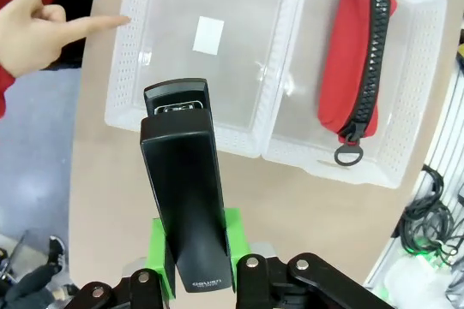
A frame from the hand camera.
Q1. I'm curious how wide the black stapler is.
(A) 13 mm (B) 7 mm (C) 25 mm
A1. C

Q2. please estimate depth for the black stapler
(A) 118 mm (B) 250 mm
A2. A

